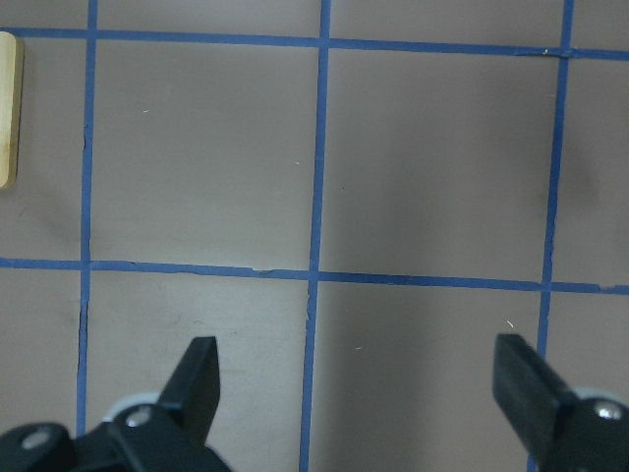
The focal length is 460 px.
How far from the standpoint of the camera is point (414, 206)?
46.7 centimetres

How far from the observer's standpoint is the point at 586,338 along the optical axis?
0.470 meters

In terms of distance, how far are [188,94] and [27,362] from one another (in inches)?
12.92

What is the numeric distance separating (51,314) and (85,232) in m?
0.094

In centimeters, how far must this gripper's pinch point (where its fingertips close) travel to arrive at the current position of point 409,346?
33.3

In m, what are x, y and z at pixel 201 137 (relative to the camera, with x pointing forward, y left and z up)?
(0.469, 0.123, 0.099)

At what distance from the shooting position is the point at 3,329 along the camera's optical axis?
48.2 cm

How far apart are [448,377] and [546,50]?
1.128 ft

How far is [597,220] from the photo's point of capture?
464 mm

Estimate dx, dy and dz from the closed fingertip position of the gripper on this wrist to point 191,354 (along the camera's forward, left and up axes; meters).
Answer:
(-0.030, 0.048, 0.005)

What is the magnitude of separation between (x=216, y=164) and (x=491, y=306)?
12.45 inches

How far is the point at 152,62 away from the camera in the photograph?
1.529ft

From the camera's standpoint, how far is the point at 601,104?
1.506ft

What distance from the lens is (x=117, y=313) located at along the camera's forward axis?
47.9 centimetres

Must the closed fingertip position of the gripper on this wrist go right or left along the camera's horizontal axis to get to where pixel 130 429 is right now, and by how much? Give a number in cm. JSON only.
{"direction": "left", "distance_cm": 5.1}

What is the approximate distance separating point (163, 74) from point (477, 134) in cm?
32.3

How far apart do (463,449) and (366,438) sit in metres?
0.102

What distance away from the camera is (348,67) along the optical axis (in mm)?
463

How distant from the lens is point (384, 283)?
1.548ft

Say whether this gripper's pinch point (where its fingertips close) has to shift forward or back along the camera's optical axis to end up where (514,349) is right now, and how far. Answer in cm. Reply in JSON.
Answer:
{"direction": "back", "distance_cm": 2.9}

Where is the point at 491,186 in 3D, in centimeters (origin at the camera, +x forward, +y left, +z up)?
(46.5, -17.1, 4.9)

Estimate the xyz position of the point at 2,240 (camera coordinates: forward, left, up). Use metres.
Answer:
(0.477, 0.334, -0.006)
